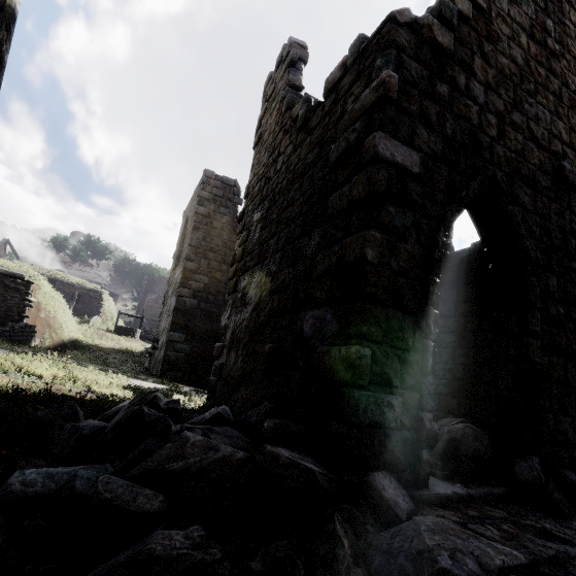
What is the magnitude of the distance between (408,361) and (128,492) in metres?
2.86

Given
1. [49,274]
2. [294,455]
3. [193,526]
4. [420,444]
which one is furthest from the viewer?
[49,274]

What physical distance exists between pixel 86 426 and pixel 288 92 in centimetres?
799

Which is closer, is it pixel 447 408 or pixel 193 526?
pixel 193 526

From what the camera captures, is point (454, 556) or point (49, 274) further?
point (49, 274)

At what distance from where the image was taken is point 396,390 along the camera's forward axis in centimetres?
347

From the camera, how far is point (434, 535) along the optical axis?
7.70 ft

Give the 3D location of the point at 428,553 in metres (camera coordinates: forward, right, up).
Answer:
(2.21, 0.97, -1.83)

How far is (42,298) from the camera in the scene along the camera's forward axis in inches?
621

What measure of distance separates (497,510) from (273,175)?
6876mm

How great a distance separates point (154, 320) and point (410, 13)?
4577cm

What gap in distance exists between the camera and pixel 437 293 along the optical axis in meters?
3.94

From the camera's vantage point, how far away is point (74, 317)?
25.7 meters

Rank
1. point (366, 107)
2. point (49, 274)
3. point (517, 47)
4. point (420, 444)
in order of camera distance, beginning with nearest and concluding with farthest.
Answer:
point (420, 444), point (366, 107), point (517, 47), point (49, 274)

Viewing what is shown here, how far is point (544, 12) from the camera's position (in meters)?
6.33

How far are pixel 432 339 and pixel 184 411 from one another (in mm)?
5071

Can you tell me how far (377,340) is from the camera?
3.46 m

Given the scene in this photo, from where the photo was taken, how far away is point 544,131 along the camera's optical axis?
223 inches

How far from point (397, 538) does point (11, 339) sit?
15.6 metres

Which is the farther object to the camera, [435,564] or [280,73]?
[280,73]

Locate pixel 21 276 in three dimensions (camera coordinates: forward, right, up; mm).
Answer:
(14639, -11956, 488)

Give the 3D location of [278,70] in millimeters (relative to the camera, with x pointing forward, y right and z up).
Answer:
(9574, -264, 6126)

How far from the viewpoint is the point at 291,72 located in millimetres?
8573
